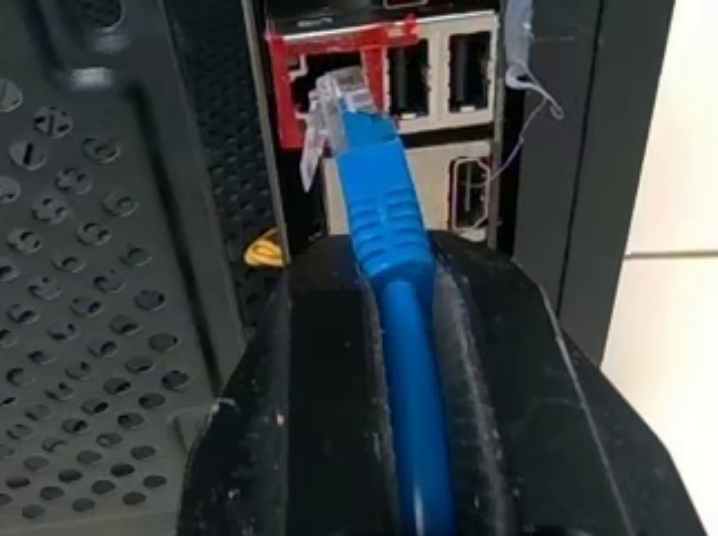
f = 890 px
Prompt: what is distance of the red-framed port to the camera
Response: The red-framed port appears at a camera distance of 127 millimeters.

